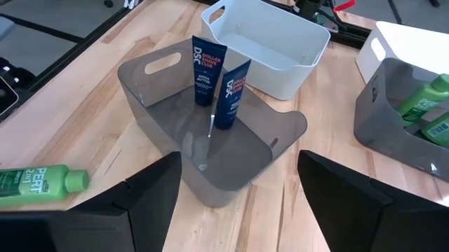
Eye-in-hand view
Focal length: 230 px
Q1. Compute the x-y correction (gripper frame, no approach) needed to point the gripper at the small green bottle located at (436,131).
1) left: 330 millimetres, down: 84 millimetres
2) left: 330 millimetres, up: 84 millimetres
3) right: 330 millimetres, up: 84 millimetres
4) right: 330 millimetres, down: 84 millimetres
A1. 4

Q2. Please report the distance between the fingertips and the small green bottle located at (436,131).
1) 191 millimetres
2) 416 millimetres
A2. 2

